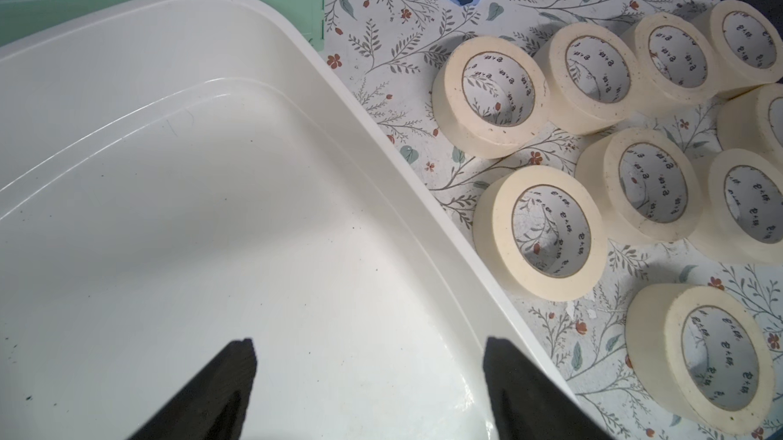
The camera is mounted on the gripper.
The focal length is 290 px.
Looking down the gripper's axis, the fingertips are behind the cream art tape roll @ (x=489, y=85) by 29.1 centimeters.
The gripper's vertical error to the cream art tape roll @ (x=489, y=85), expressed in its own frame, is 3.5 centimeters up.
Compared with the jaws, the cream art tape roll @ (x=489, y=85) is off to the right.
